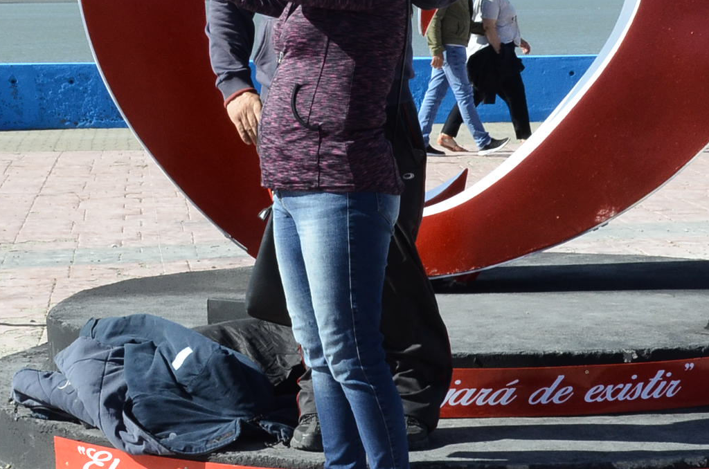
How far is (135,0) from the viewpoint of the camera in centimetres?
555

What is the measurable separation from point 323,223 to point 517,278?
2890mm

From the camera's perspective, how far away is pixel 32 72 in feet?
63.5

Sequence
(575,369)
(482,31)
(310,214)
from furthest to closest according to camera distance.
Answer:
(482,31) → (575,369) → (310,214)

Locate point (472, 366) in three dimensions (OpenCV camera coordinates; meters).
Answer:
(0.37, 0.42, 5.06)

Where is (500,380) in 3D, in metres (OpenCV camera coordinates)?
(0.46, 0.46, 5.07)

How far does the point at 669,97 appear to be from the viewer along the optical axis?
6232mm

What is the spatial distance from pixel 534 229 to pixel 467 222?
0.27 metres

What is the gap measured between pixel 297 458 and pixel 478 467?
20.6 inches

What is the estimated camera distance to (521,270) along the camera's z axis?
6.94 metres

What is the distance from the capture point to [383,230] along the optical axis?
398cm

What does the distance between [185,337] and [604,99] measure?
2.10 metres

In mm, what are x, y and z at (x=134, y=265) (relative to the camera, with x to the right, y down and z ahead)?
(-1229, 171, 8996)

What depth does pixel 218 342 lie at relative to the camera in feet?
17.0

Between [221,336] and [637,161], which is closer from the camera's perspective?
[221,336]

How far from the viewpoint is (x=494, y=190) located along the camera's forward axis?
617 centimetres

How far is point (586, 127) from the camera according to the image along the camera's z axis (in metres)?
6.22

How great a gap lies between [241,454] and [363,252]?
97 centimetres

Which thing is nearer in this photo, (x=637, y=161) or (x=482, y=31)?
(x=637, y=161)

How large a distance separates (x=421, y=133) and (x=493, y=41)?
10897 millimetres

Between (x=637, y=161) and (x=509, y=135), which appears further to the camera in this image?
(x=509, y=135)

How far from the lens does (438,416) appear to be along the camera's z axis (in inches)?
190

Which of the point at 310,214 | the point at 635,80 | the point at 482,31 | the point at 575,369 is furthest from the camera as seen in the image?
the point at 482,31
